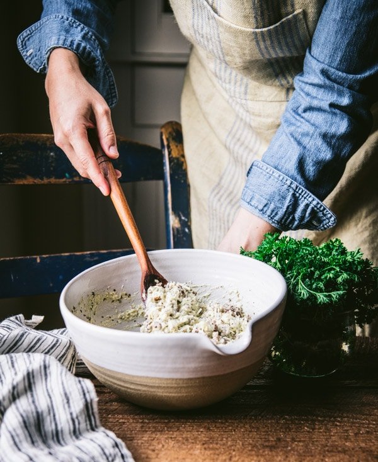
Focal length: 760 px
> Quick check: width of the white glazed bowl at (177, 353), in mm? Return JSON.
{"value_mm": 208}
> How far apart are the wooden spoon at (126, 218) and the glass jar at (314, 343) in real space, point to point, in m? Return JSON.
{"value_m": 0.285}
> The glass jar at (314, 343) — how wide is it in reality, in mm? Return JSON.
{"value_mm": 102}
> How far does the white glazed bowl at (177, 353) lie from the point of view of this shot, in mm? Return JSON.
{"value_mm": 728}
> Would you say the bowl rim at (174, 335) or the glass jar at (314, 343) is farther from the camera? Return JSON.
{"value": "glass jar"}
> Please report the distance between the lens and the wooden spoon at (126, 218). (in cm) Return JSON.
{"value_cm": 96.7}
